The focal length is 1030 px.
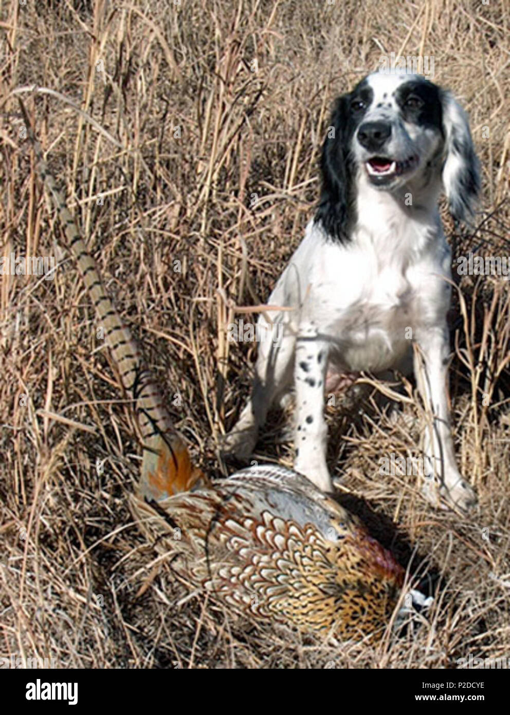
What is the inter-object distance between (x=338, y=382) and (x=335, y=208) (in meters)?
0.73

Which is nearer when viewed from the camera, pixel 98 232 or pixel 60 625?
pixel 60 625

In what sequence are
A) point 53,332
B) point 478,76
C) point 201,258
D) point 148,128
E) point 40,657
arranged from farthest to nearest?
point 478,76 > point 148,128 > point 201,258 > point 53,332 > point 40,657

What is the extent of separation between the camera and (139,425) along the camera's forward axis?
2.82 meters

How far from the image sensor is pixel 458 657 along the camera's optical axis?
257cm

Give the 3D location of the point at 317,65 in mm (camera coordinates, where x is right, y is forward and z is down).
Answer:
(326, 5316, -1511)

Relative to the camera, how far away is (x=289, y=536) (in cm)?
257

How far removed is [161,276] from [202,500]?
0.89 meters

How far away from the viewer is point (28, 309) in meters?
2.86

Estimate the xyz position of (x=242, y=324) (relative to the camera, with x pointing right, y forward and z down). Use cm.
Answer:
(-4, 356, -11)

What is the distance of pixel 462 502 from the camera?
10.6 ft

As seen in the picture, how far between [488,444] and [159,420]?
121cm

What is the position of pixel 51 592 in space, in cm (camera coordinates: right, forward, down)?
(-51, 260, 60)

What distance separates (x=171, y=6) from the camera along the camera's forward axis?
17.2 ft

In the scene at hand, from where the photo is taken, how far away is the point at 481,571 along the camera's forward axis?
2.89 metres

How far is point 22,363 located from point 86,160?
77 centimetres

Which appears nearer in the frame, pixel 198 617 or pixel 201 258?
pixel 198 617

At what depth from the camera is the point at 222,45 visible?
3742 millimetres

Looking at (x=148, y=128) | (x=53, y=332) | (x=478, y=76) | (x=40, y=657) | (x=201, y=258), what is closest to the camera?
(x=40, y=657)

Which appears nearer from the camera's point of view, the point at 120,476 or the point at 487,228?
the point at 120,476

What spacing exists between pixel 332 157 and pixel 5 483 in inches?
58.1

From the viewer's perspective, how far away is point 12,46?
9.33 ft

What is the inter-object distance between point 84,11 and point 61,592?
4511mm
